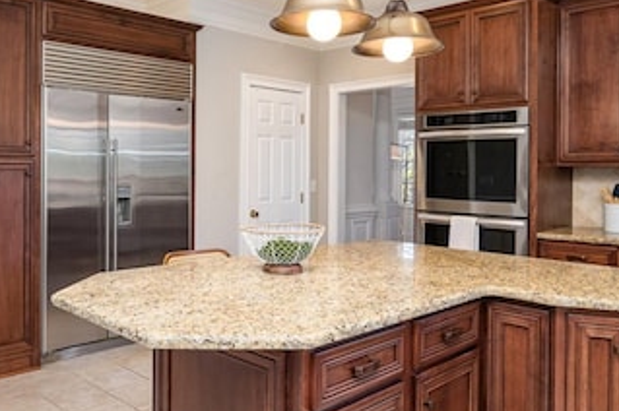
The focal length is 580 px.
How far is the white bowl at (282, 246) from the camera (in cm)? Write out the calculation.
Edges: (241, 231), (323, 231)
Physical span ≈ 29.8 cm
Apparent span = 323 − 241 = 82 px
Distance = focal length × physical span ÷ apparent span = 580 × 29.8 ÷ 82 = 210.8 cm
